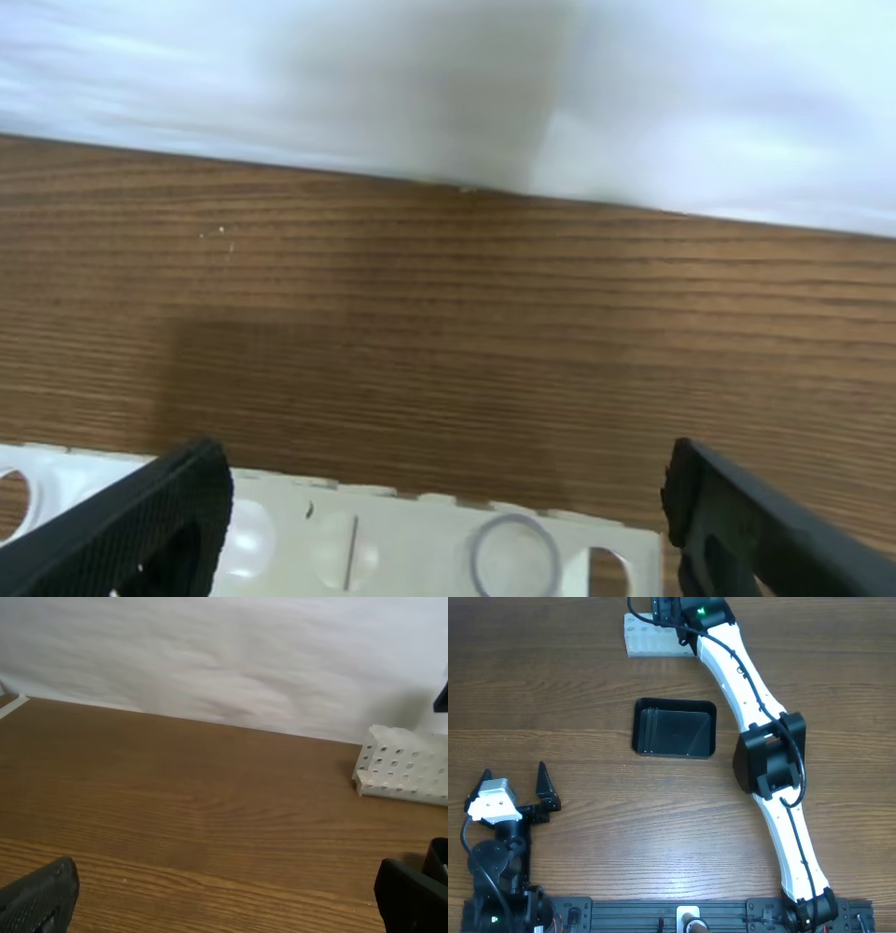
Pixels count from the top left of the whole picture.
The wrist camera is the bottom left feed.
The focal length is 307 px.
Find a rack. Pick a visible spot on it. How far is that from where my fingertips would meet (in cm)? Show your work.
Where the fingertips would meet: pixel (225, 877), depth: about 9.6 cm
Rack: pixel (428, 768), depth: about 43.0 cm
Ahead = object depth - fingertip depth = 43.0 - 9.6 = 33.4 cm
Right of the fingertips: about 28.9 cm
Down from the fingertips: about -3.0 cm
Distance = sqrt(ahead^2 + right^2 + down^2) = sqrt(33.4^2 + 28.9^2 + (-3.0)^2) = 44.3 cm
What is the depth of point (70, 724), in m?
0.57
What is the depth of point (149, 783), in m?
0.43
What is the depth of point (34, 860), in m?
0.30
